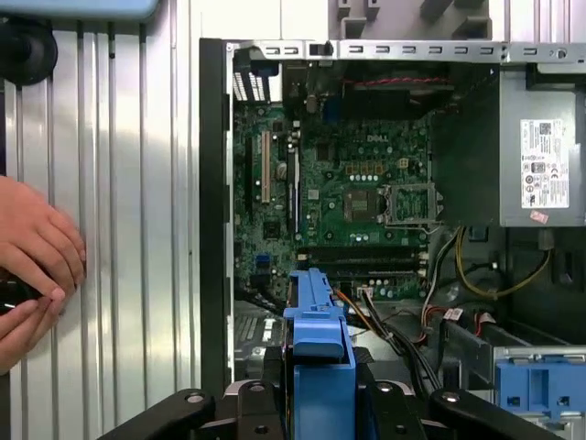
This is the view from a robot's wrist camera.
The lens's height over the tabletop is 469 mm.
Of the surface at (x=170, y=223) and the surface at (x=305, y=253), the surface at (x=305, y=253) is higher.
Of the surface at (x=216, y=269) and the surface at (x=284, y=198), the surface at (x=284, y=198) is lower.
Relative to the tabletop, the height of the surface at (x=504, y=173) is 155 mm.
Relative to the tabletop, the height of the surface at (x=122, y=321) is 0 mm.
